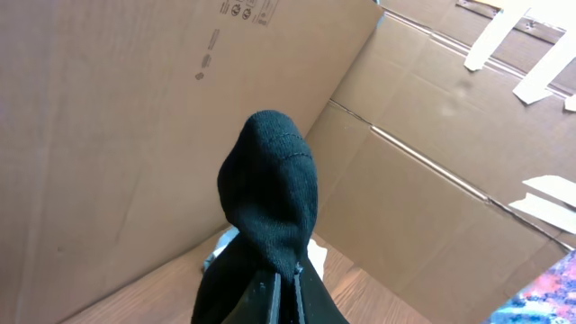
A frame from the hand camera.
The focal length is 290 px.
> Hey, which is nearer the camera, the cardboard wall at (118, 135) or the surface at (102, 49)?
That would be the surface at (102, 49).
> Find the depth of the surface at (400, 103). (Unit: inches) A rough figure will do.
It's 35 in away.
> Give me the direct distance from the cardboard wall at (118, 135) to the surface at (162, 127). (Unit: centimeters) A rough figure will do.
Roughly 7 cm in a straight line.
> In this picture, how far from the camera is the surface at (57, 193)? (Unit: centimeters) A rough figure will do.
Close to 36 cm.
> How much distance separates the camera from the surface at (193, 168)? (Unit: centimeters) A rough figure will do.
The camera is 58 cm from the surface at (193, 168).
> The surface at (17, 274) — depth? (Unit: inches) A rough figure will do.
Approximately 16 in.
